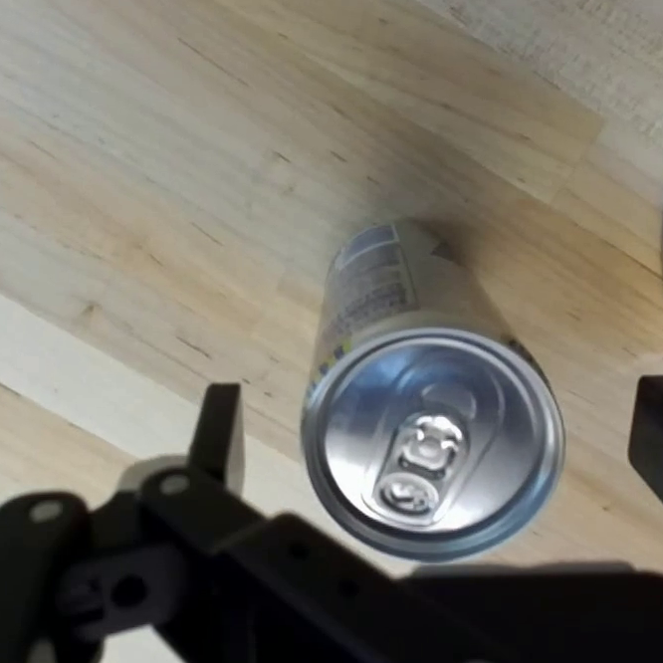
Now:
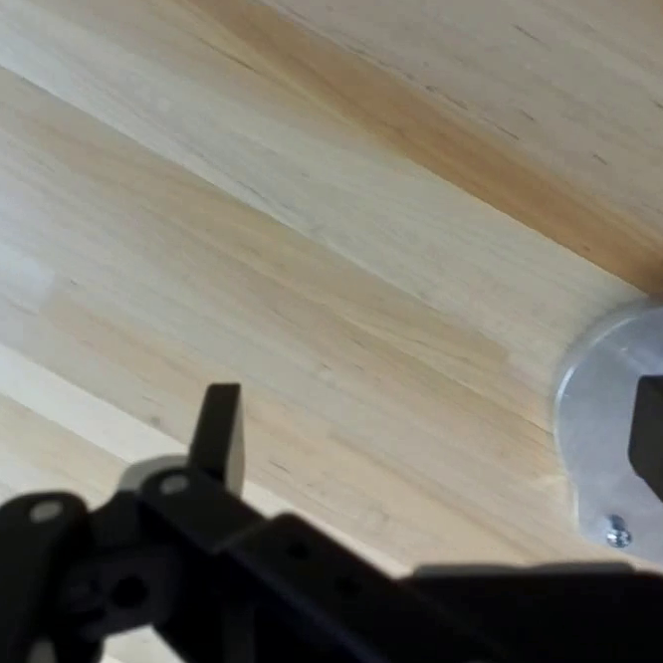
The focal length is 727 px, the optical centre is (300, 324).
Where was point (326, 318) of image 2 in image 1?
[283, 61]
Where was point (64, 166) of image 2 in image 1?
out of view
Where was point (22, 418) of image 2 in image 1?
out of view
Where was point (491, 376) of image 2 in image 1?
[567, 170]
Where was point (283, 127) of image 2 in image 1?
out of view
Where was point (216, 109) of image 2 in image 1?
out of view
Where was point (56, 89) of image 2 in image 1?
out of view
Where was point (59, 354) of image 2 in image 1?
out of view
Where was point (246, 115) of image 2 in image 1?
out of view
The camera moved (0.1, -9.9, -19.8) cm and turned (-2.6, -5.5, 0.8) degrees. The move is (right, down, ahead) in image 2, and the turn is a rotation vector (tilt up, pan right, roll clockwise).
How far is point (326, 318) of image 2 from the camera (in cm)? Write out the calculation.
Match in image 1: (283, 61)
Lens distortion: small
With the camera's turn undone = (283, 61) rotated by (2.6, 5.5, -0.8) degrees = (349, 22)
Shift in y = 22 − 318 = -296 px
Pixels from centre = 22 − 324 = -302 px
Depth = (focal length × move down − pixels from centre × move ahead) / shift = (727 × (-9.9) − (-302) × (-19.8)) / (-296) = (-7197.3 − 5979.6) / (-296) = -13176.9 / (-296) = 44.5 cm
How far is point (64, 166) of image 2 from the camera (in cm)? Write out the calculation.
Match in image 1: out of view, so can't triangulate
Depth ≈ 43.9 cm
